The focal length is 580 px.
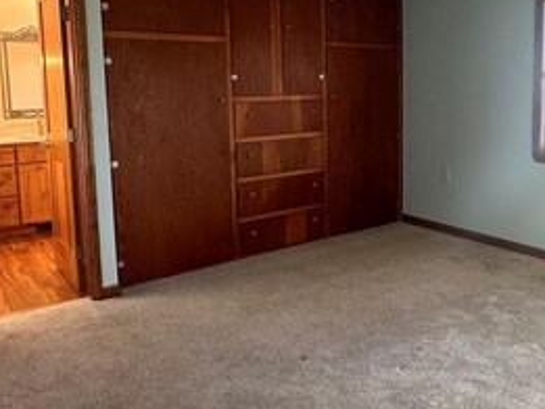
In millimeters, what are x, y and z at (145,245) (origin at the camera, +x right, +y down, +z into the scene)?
(-827, 250, 4089)

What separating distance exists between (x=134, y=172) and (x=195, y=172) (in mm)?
442

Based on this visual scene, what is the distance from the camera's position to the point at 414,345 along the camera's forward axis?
117 inches

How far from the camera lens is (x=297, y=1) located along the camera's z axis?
443 cm

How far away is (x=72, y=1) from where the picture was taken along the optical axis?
3511 mm

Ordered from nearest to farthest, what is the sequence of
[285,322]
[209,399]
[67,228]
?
[209,399], [285,322], [67,228]

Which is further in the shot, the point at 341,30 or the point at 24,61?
the point at 24,61

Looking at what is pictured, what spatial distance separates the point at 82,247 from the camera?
12.8ft

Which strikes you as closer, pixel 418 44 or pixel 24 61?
pixel 418 44

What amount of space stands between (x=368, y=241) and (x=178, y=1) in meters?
2.44

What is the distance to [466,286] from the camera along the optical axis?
3687mm

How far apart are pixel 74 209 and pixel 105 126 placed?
1.94ft

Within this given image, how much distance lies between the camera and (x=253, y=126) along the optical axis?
444cm

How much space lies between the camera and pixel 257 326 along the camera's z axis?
131 inches

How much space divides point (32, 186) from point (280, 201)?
7.70ft

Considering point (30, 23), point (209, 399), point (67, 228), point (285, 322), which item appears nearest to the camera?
point (209, 399)

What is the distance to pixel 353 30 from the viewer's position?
15.7 feet

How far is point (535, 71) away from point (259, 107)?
209 centimetres

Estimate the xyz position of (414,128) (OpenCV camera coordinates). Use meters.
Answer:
(1.33, -0.72, 5.15)

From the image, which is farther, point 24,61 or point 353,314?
point 24,61

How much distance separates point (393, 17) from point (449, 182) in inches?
62.4

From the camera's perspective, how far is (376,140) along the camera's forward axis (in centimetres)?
513

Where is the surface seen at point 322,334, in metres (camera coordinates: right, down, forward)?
(0.29, 0.68, 3.16)
